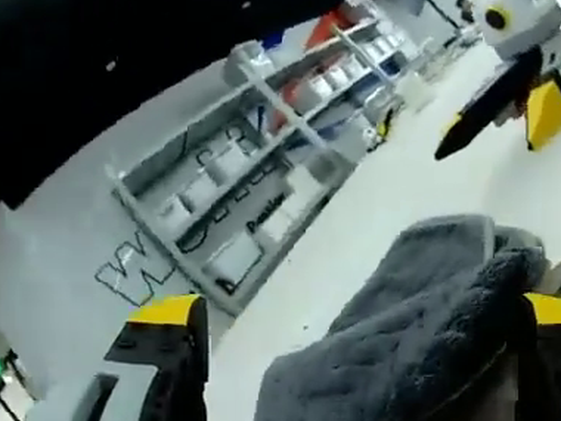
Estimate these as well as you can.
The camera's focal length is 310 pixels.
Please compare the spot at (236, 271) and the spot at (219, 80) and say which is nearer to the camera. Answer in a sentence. Of the spot at (236, 271) and the spot at (219, 80), the one in front from the camera's view is the spot at (236, 271).
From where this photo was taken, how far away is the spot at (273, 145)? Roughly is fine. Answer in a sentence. Relative to the camera, the spot at (273, 145) sits at a depth of 2.5 m.
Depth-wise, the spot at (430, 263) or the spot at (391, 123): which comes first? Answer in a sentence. Comparing how far the spot at (430, 263) and the spot at (391, 123) are from the camera, the nearer is the spot at (430, 263).
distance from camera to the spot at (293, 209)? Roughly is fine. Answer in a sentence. The z-distance from the camera to the spot at (293, 209) is 2.5 m.
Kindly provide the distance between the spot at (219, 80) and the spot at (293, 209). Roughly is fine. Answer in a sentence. The vector from the spot at (219, 80) to the spot at (293, 209) has a length of 1.8 m.
